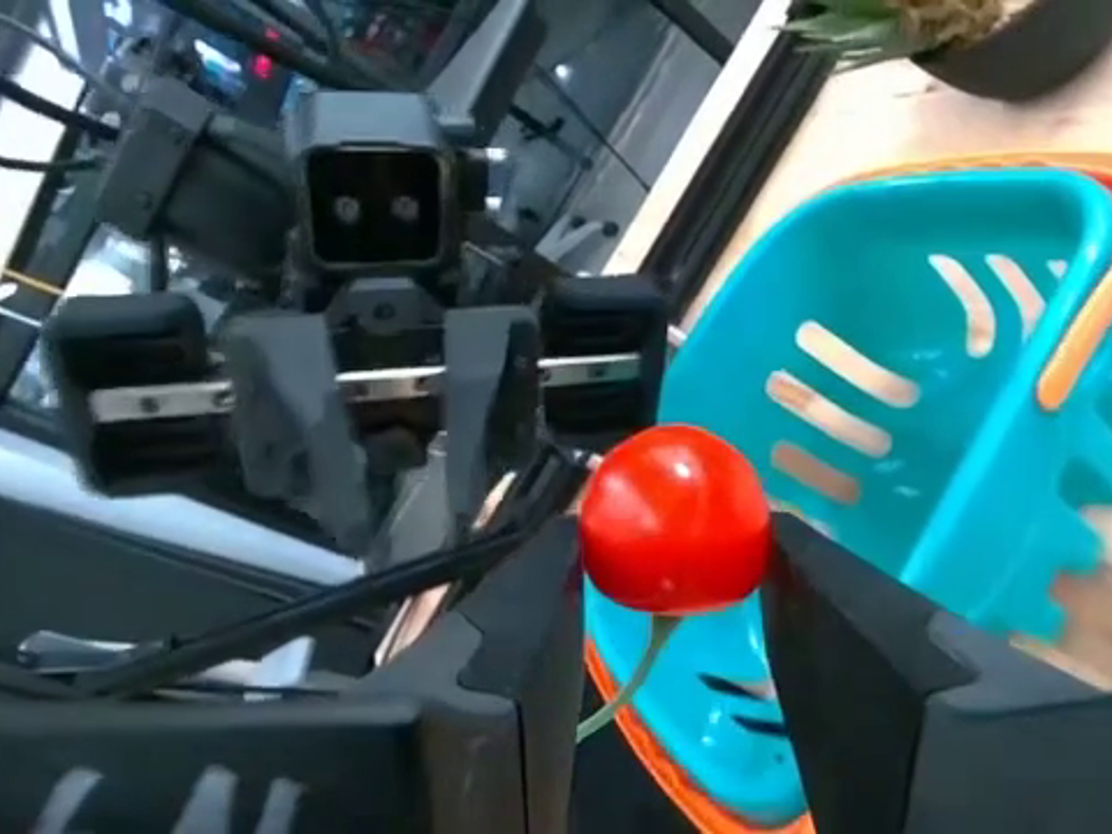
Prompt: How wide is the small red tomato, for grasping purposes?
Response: 0.024 m

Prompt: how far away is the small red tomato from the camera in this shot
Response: 0.093 m

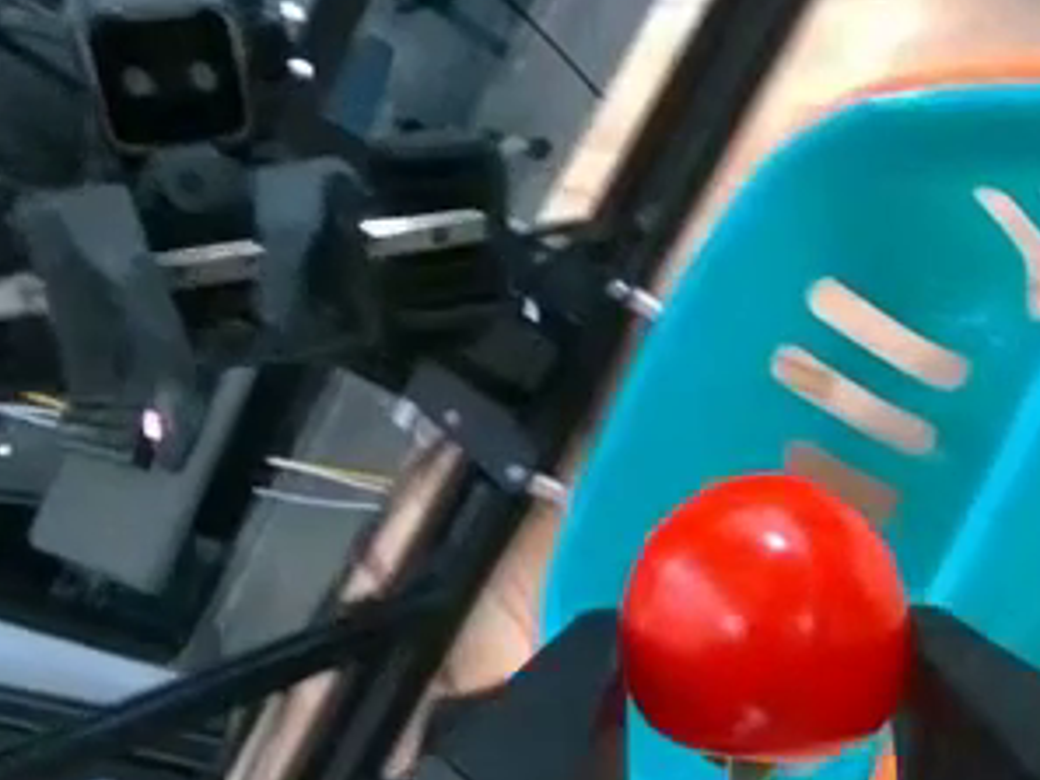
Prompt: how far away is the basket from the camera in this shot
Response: 0.402 m

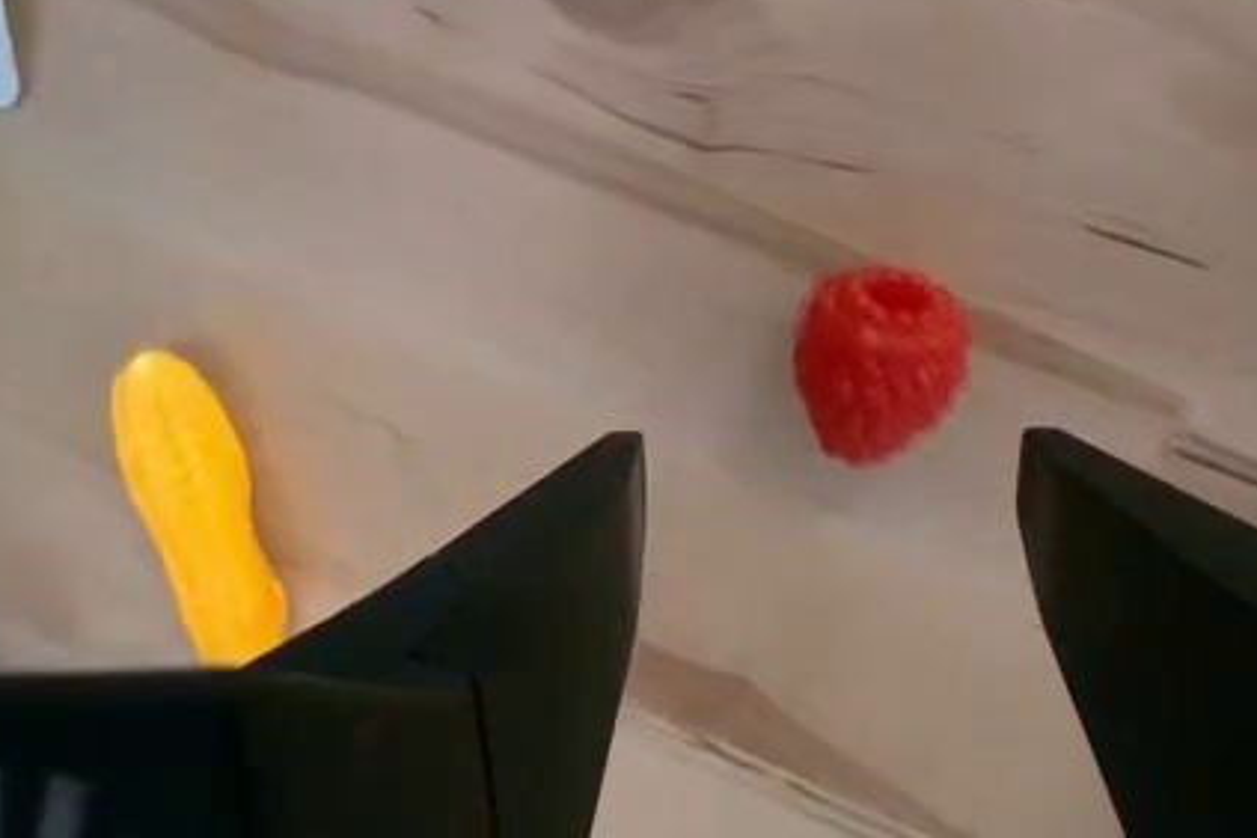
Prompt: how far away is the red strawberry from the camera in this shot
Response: 0.124 m

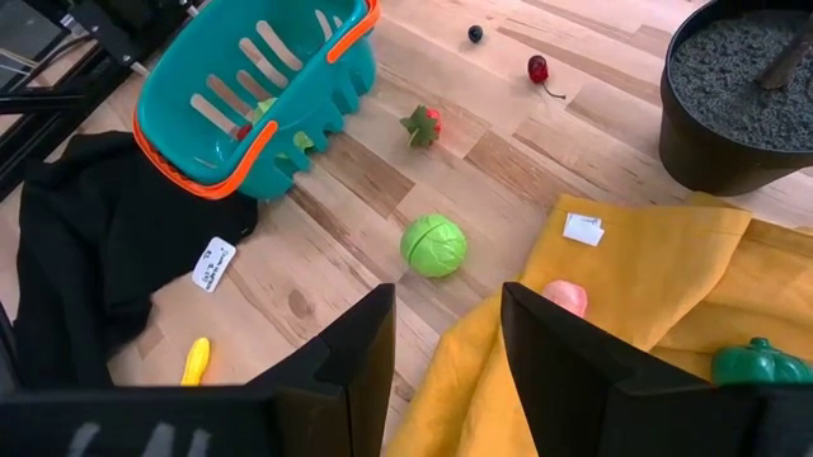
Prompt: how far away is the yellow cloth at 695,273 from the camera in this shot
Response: 0.267 m

